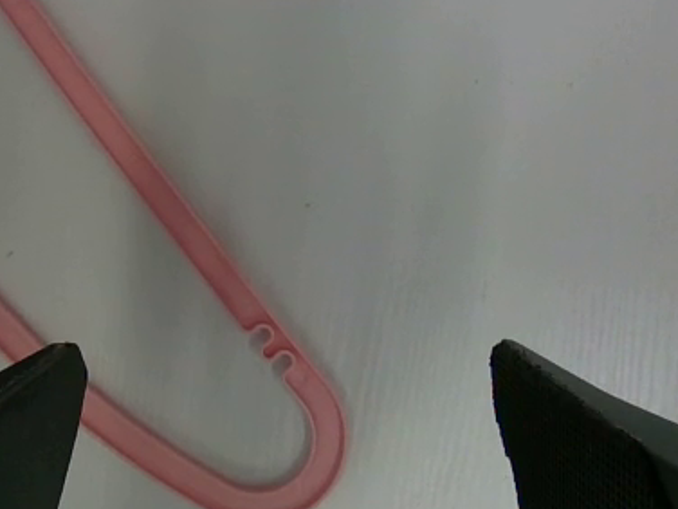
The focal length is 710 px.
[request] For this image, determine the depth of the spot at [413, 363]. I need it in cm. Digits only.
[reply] 31.3
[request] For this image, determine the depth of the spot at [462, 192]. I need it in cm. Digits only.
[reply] 31.6
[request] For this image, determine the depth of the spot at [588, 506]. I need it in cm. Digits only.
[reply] 10.3
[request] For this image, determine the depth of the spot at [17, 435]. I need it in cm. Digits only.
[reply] 11.1
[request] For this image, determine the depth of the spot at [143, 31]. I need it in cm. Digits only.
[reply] 31.4
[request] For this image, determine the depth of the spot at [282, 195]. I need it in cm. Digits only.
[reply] 31.3
